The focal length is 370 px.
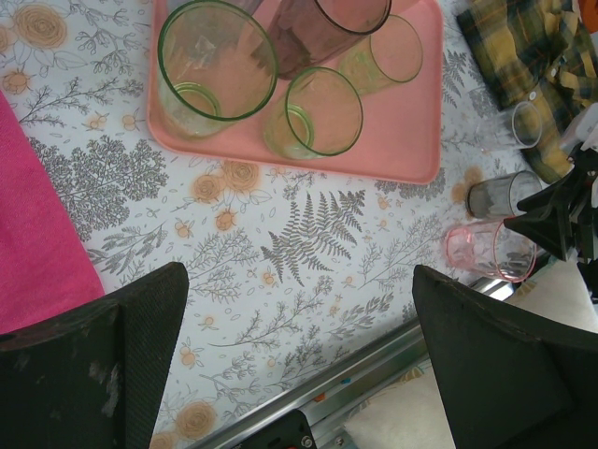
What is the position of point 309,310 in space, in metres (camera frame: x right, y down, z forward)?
(0.017, 0.101, 0.437)

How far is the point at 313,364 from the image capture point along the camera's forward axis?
439mm

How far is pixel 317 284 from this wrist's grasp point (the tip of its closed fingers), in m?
0.298

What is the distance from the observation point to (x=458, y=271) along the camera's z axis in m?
0.535

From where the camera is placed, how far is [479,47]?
1.785 ft

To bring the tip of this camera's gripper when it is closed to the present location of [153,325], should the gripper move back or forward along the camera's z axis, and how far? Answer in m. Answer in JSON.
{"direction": "back", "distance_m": 0.035}

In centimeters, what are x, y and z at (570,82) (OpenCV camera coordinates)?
(46.0, -23.8, 60.6)

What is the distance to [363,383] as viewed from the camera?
470 mm

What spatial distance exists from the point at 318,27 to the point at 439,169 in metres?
0.307

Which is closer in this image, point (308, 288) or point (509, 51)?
point (308, 288)

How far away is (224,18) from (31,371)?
10.32 inches

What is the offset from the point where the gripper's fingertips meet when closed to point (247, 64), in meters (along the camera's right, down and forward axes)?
(-0.040, -0.148, 0.143)

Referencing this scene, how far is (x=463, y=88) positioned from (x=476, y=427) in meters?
0.564

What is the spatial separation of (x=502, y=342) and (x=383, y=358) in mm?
433

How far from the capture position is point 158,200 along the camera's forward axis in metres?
0.366

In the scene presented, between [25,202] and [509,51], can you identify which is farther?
[509,51]

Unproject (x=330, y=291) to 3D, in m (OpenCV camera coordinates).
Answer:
(0.043, 0.081, 0.449)

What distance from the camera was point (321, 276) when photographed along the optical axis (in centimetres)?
44.4

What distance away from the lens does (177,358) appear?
0.373m

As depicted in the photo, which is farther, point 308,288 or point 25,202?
point 308,288

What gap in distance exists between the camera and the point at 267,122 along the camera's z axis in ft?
1.268

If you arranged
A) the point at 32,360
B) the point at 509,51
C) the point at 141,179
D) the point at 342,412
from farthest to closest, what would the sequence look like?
the point at 509,51 → the point at 342,412 → the point at 141,179 → the point at 32,360

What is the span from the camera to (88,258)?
1.080 feet

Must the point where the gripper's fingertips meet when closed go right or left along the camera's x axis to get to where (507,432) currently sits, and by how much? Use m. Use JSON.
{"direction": "right", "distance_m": 0.046}

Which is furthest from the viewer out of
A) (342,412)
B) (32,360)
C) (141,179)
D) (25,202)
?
(342,412)

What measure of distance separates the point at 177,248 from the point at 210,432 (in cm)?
20.0

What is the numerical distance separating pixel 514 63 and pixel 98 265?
2.045 feet
